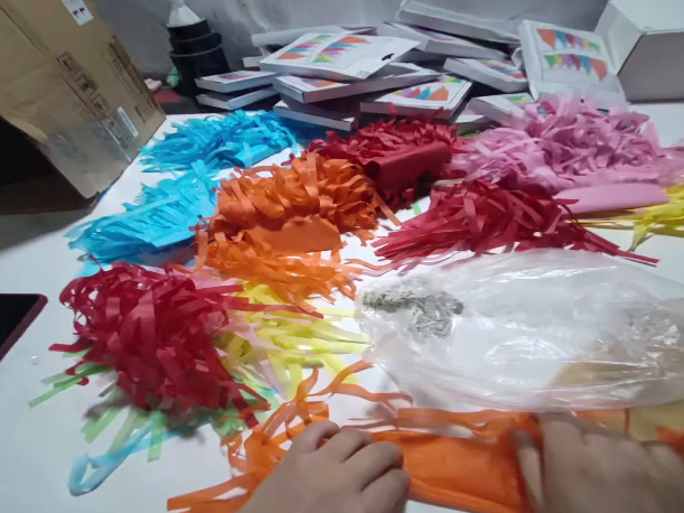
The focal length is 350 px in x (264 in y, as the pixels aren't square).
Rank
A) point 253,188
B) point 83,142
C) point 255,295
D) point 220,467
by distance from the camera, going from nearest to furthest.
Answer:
point 220,467 < point 255,295 < point 253,188 < point 83,142

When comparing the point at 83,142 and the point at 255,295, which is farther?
the point at 83,142

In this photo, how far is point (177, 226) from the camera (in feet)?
1.490

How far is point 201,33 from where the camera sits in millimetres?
821

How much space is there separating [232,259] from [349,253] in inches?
5.61

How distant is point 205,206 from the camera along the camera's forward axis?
1.595ft

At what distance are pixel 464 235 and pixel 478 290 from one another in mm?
96

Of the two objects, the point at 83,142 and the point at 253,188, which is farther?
the point at 83,142

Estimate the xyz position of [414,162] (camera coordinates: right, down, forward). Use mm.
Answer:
(93, -158, 468)

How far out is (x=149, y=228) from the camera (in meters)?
0.449

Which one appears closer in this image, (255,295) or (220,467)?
(220,467)

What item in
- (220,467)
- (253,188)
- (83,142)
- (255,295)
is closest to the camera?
(220,467)

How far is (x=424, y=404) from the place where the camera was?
29.3 cm

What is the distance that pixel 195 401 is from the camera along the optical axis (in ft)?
0.914

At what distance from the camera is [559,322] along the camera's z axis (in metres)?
0.343

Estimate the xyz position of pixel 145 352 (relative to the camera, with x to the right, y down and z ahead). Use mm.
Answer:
(-157, 102, 273)

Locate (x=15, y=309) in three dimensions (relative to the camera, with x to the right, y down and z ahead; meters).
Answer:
(-0.391, 0.083, 0.407)

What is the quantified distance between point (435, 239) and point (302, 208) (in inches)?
6.62

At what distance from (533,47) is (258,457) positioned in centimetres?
82.7

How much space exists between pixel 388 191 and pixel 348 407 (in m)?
0.330

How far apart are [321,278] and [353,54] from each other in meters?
0.513

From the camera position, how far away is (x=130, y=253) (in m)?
0.470

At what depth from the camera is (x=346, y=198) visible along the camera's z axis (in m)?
0.459
